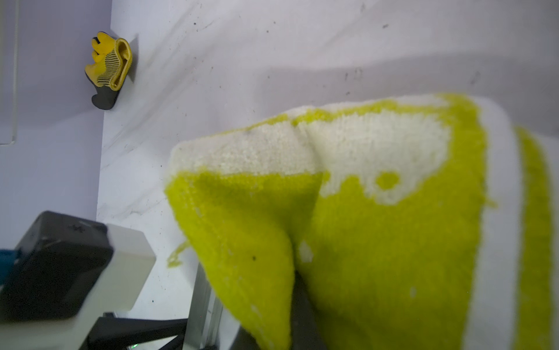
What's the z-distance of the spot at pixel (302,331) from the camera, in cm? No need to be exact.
6
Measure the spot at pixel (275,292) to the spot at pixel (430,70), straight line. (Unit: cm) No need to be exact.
11
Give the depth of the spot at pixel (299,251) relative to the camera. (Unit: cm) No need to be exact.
9
